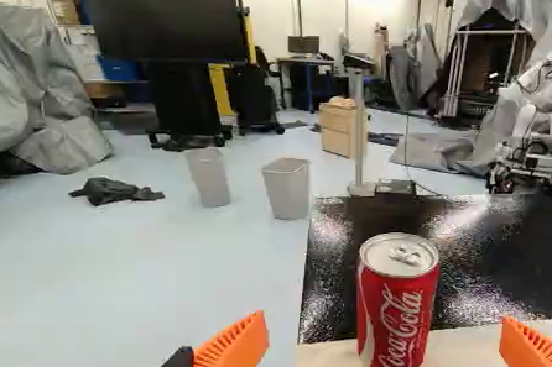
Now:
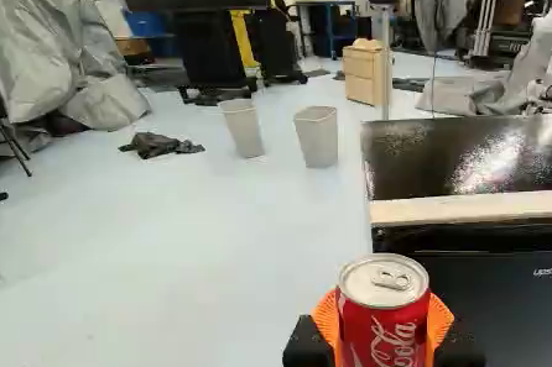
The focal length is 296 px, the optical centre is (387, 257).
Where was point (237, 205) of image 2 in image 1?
[190, 261]
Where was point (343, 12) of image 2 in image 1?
[322, 72]
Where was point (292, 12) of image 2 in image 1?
[273, 69]
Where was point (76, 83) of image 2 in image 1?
[33, 124]
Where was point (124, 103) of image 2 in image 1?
[84, 146]
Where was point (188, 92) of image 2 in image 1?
[158, 137]
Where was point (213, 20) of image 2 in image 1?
[190, 71]
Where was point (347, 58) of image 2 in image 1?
[323, 113]
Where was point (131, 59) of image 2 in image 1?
[100, 102]
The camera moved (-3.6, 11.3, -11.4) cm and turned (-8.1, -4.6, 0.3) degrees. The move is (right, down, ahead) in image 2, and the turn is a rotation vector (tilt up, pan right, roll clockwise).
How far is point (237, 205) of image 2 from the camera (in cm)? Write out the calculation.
In image 1: (190, 261)
Lens distortion: small
Without the rotation = (190, 261) rotated by (8.1, 4.6, -0.3) degrees = (221, 221)
Parallax in x = 221 - 237 = -16 px
Pixels from centre = 221 - 387 = -166 px
Depth = (focal length × move right - pixels from centre × move ahead) / parallax = (296 × (-3.6) - (-166) × (-11.4)) / (-16) = (-1065.6 - 1892.4) / (-16) = -2958 / (-16) = 184.9 cm
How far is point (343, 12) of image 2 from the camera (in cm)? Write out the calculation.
In image 1: (322, 72)
Lens distortion: small
Without the rotation = (322, 72) rotated by (8.1, 4.6, -0.3) degrees = (340, 12)
Parallax in x = 340 - 343 = -3 px, too small to triangulate
Depth by eye ≈ 579.8 cm
